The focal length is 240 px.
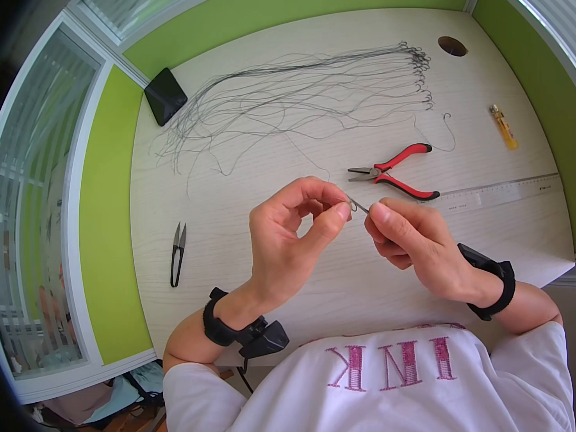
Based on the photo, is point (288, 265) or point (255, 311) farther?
point (255, 311)

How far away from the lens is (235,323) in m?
0.22

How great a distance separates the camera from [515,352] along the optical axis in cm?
14.2

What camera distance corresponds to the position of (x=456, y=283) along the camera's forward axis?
15.1 centimetres

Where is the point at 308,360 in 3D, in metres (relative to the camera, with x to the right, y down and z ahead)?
(0.015, 0.150, 0.217)

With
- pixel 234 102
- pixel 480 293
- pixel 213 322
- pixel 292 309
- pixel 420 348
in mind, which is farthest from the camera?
pixel 234 102

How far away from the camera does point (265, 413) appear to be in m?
0.16

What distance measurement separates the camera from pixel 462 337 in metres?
0.18

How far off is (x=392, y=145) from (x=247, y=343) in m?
0.31

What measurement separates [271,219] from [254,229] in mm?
17

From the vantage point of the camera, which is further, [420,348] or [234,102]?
[234,102]

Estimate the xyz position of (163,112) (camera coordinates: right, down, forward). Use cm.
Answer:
(-26.4, -20.4, 41.1)

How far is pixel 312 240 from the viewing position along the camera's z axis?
16.3 centimetres

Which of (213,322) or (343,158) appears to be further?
(343,158)

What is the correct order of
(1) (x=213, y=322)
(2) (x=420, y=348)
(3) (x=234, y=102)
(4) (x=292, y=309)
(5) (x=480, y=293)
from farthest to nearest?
(3) (x=234, y=102) → (4) (x=292, y=309) → (1) (x=213, y=322) → (2) (x=420, y=348) → (5) (x=480, y=293)

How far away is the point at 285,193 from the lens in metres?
0.18

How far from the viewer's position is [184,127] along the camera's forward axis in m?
0.39

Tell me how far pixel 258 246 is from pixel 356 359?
14.8 centimetres

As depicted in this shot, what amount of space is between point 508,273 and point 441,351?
11.0cm

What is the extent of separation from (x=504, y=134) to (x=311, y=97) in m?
0.32

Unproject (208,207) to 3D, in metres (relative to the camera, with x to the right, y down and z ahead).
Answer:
(-0.123, -0.012, 0.353)

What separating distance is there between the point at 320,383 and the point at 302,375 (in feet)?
0.08

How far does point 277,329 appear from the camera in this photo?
0.829 ft
